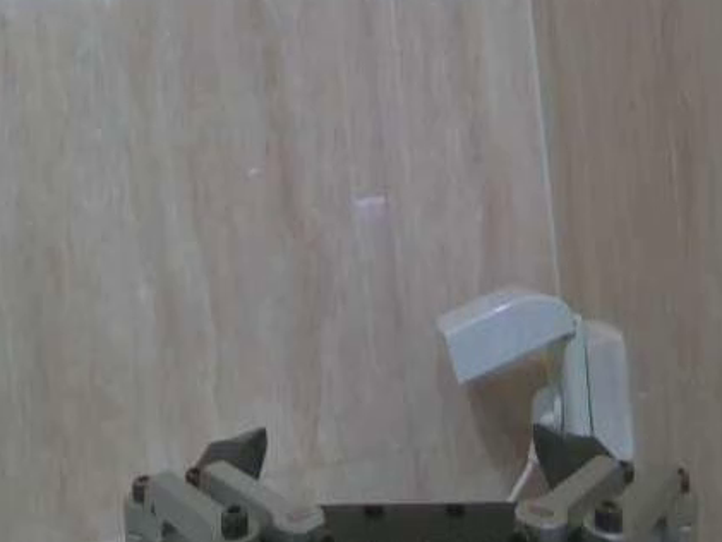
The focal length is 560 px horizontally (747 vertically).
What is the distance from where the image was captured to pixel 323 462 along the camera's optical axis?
0.590 metres

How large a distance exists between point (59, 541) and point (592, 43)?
696 mm

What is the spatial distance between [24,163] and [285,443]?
14.56 inches

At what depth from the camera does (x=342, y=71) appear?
615 mm

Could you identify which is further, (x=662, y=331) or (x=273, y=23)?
(x=273, y=23)

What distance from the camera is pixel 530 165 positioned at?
1.964 ft

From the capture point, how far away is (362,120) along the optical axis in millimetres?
610

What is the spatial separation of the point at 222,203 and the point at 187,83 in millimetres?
108

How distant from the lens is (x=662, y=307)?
1.508ft

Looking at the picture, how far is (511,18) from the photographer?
2.003 feet

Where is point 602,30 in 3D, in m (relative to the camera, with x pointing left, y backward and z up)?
(-0.235, -0.533, 0.176)

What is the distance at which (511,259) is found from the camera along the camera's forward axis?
1.944 ft

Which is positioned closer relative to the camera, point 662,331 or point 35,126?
point 662,331

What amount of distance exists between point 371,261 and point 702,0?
1.131ft

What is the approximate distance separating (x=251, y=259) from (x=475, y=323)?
264 mm

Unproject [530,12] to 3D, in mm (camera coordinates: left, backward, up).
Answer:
(-188, -610, 215)

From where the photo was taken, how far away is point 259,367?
59.9 cm

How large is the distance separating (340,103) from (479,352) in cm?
27.1

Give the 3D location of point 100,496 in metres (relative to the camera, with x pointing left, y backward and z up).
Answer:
(0.286, -0.615, -0.185)

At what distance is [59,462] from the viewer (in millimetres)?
615

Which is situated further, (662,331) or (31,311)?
(31,311)
